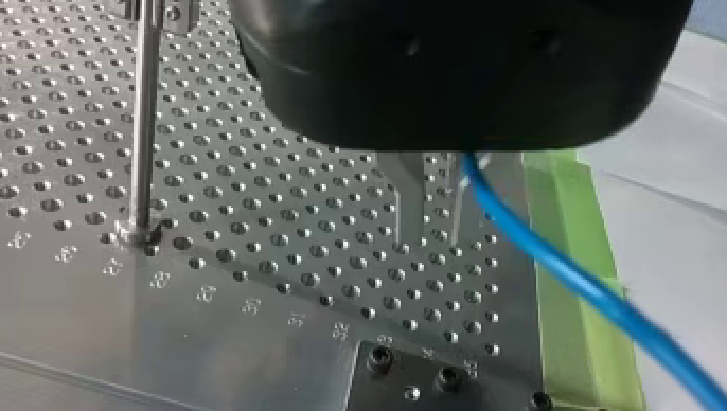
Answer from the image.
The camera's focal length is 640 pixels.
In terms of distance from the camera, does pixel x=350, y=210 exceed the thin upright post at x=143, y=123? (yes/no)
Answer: Yes
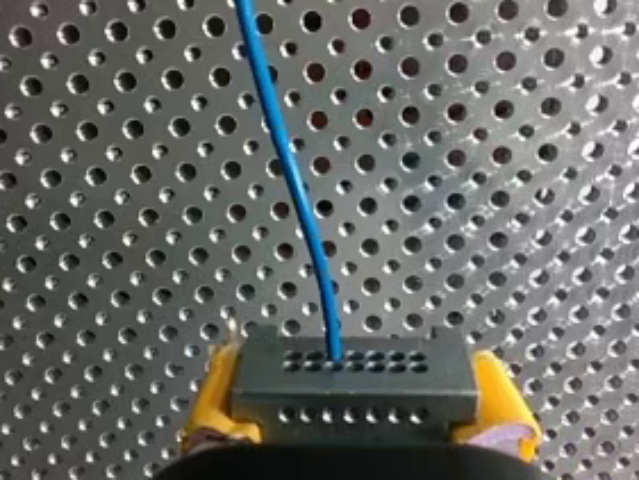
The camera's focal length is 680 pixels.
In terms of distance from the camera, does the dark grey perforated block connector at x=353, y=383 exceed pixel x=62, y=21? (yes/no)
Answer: No
